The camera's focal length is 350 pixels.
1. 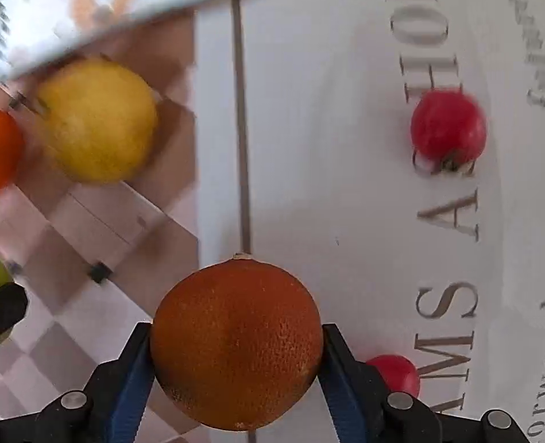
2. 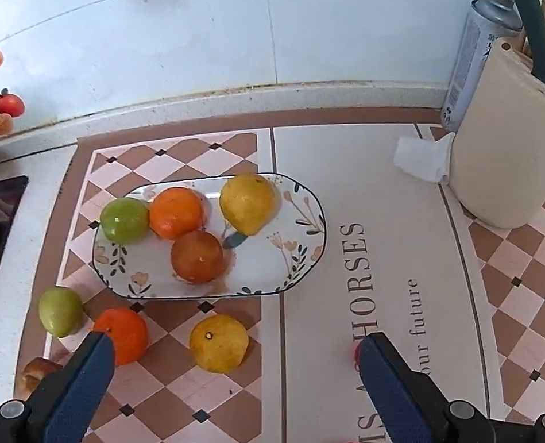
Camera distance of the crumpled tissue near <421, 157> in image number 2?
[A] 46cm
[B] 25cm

A

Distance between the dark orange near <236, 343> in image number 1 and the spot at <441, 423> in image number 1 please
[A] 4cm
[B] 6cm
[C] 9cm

B

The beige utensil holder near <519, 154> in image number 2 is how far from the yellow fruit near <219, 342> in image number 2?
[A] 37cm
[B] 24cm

A

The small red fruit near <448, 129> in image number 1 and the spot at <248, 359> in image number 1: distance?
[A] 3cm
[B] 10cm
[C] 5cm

B

